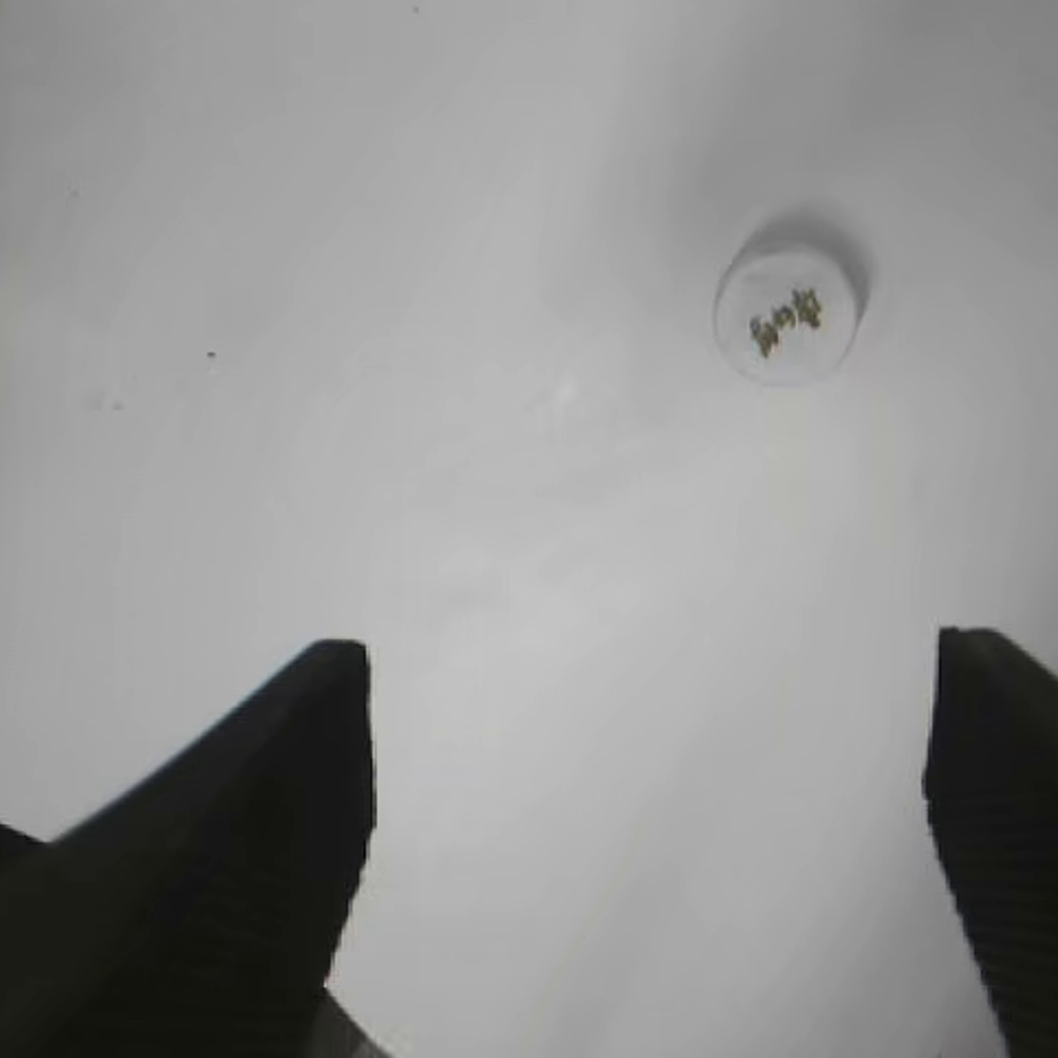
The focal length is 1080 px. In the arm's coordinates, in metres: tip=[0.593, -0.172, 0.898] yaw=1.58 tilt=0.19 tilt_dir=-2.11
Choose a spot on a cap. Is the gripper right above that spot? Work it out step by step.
Cap: at (787, 322)
Where the gripper would land: (733, 423)
Offset right in the picture ≈ 0.011 m
Offset up in the picture ≈ 0.025 m
Picture right, in the arm's axes = (cos(yaw), sin(yaw)) = (cos(1.58), sin(1.58)) = (-0.009, 1.000)
Picture up, in the arm's axes = (-sin(yaw), cos(yaw)) = (-1.000, -0.009)
Move = offset right × picture right + offset up × picture up = 0.011 × (-0.009, 1.000) + 0.025 × (-1.000, -0.009) = (-0.025, 0.011) m
New position = tip + move = (0.593, -0.172) + (-0.025, 0.011) = (0.568, -0.161) m
Distance to move = √((-0.025)² + 0.011²) = 0.027 m
Lined up (within 0.02 m)? 0.027 ≥ 0.02, so no
